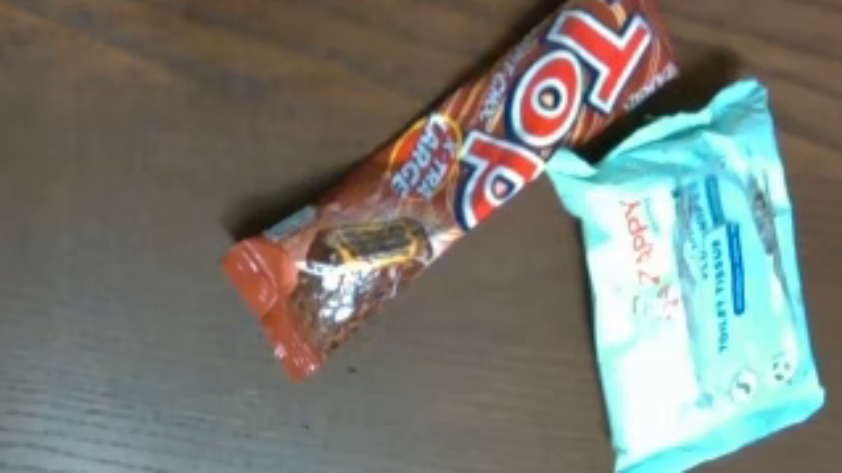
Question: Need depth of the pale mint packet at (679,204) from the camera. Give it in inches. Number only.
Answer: 11.0

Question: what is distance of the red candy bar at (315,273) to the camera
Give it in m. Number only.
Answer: 0.283

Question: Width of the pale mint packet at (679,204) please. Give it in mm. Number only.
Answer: 70

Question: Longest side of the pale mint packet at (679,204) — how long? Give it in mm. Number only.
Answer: 121

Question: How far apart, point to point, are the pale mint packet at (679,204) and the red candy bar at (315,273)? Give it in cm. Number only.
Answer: 12.1

